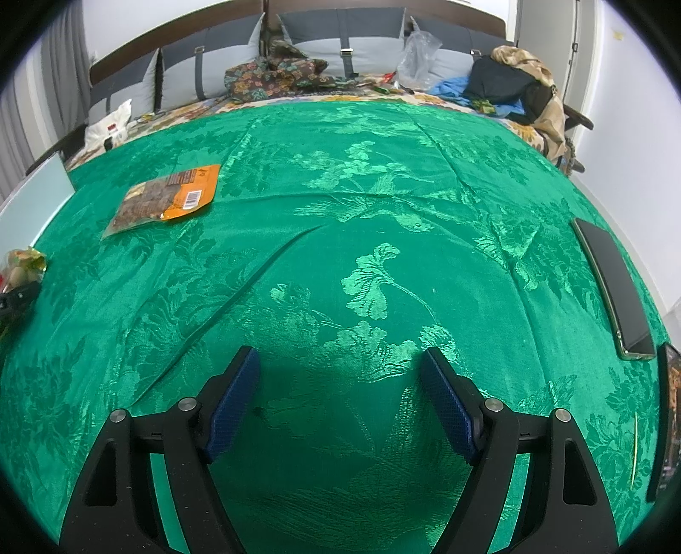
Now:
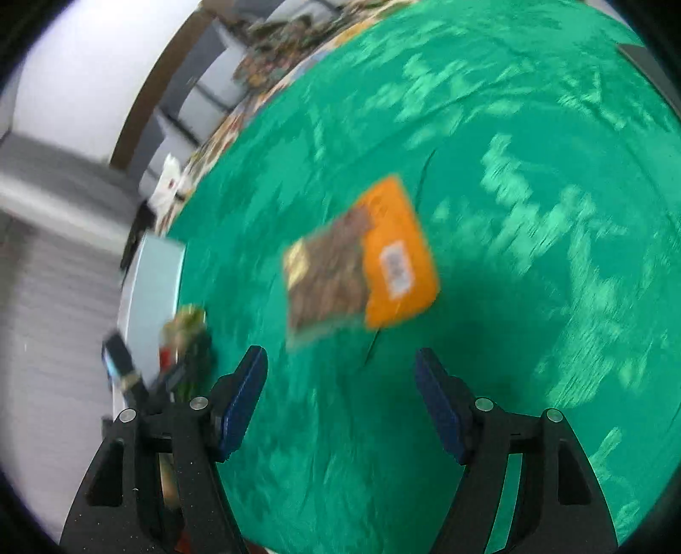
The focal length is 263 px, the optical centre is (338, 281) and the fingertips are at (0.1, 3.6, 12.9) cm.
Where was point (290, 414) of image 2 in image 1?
[62, 414]
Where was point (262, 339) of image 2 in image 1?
[72, 323]
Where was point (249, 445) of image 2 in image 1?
[26, 421]
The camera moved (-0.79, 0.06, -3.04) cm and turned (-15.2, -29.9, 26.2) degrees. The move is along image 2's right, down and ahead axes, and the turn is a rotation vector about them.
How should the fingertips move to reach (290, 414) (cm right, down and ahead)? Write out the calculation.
Same point in image 1: (62, 414)
Lens distortion: too large to triangulate
Estimated depth ≈ 16.7 cm
Right of the camera ≈ -3.3 cm
Down from the camera ≈ 9.4 cm
From the fingertips = (right, down, depth) - fingertips = (-3.3, 9.4, 16.7) - (0.1, 3.6, 12.9) = (-3.4, 5.8, 3.8) cm
Between the fingers? no
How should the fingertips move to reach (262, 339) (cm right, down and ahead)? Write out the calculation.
Same point in image 1: (72, 323)
Lens distortion: too large to triangulate
Estimated depth ≈ 21.0 cm
Right of the camera ≈ -6.3 cm
Down from the camera ≈ 4.8 cm
From the fingertips = (right, down, depth) - fingertips = (-6.3, 4.8, 21.0) - (0.1, 3.6, 12.9) = (-6.4, 1.2, 8.1) cm
Between the fingers? no
